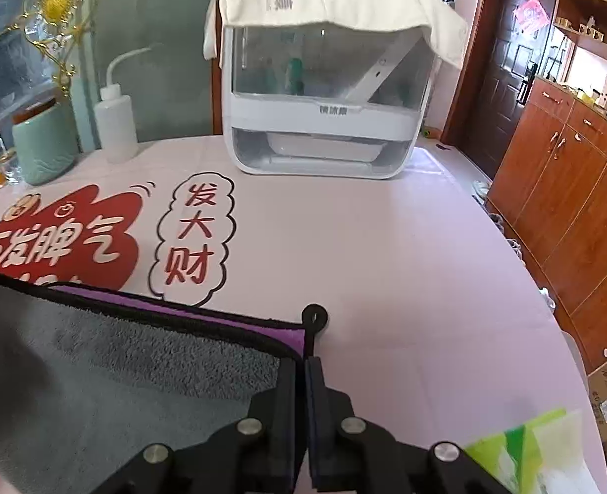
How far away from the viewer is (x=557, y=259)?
1.221 metres

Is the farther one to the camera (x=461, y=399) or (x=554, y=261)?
(x=554, y=261)

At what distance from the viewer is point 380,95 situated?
32.8cm

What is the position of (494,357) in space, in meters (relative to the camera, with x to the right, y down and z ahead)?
(0.177, 0.095, 0.225)

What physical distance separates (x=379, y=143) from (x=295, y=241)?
0.605ft

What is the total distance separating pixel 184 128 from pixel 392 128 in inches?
14.87

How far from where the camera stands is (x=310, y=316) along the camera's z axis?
0.780 ft

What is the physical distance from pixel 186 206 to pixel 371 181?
0.813 feet

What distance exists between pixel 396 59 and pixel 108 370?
0.409 meters

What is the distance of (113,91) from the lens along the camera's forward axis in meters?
0.347

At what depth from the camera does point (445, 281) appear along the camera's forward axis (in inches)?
11.31

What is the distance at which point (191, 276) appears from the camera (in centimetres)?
26.1

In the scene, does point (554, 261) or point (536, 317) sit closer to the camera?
point (536, 317)

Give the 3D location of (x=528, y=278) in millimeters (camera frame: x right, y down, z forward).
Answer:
(288, 31, 309)

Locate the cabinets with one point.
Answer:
(595, 183)

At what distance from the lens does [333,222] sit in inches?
13.17

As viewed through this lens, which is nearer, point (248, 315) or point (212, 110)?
point (248, 315)

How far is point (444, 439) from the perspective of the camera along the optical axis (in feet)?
0.561
